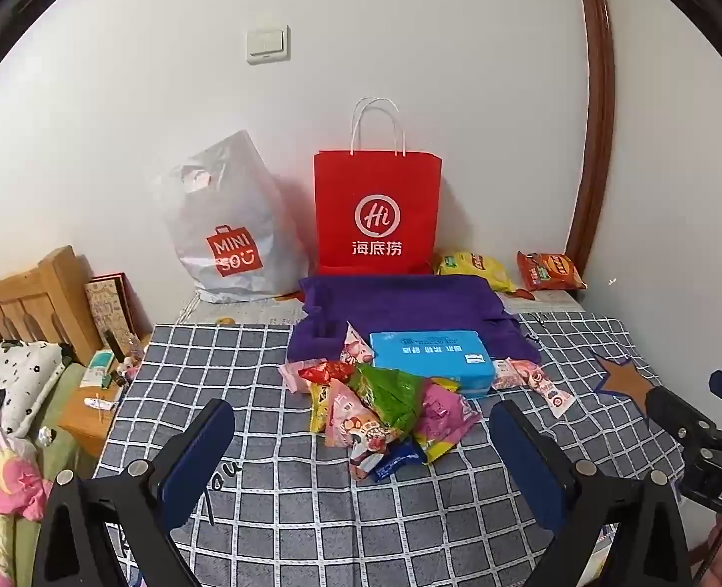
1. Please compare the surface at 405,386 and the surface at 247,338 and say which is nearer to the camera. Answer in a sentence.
It's the surface at 405,386.
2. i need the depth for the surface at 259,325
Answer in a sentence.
That's 491 millimetres.
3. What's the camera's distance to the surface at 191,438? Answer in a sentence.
The depth is 73 millimetres.
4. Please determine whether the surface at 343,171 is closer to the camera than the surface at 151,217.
Yep
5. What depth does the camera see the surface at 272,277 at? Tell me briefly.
Around 565 millimetres.
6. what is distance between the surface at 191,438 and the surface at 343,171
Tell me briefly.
~508 millimetres
